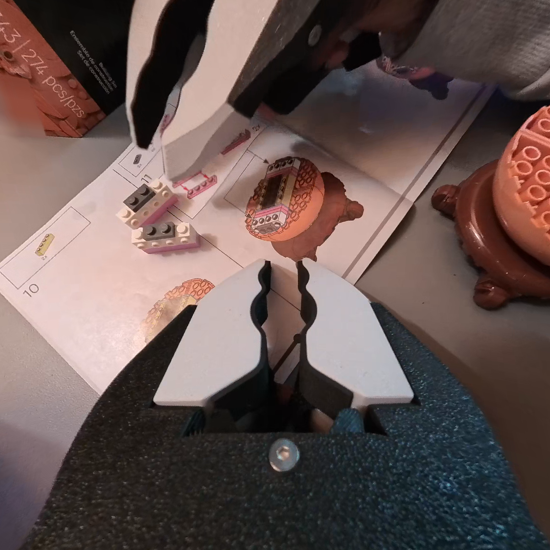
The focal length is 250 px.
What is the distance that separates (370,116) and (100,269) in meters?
0.202

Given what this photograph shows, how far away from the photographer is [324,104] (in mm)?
181

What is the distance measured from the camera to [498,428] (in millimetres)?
118

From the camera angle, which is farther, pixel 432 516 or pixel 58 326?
pixel 58 326

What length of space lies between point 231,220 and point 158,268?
5.2cm

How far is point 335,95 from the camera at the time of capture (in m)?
0.182

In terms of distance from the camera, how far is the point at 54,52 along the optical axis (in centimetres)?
14.9

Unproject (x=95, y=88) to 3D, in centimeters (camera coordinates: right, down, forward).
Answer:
(-11.8, -12.3, 17.3)

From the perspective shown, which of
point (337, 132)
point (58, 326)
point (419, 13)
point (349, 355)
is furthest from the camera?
point (337, 132)

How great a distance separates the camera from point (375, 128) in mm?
172

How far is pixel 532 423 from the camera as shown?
11.7 cm

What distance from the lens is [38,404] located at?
0.135m

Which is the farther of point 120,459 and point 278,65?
point 278,65

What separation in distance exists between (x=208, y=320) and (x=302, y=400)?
0.072 meters

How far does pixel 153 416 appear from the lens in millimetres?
61

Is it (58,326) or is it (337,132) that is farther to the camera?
(337,132)

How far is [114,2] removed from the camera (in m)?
0.155

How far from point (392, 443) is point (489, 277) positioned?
0.116m

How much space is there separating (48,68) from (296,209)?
16.3cm

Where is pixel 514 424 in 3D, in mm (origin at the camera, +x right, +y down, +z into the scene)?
(116, 73, 118)

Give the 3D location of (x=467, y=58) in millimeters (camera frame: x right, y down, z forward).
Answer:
(106, -119, 137)

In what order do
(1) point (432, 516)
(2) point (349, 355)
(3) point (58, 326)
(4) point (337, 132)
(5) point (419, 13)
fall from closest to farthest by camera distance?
(1) point (432, 516)
(2) point (349, 355)
(5) point (419, 13)
(3) point (58, 326)
(4) point (337, 132)

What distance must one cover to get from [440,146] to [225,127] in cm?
14.2
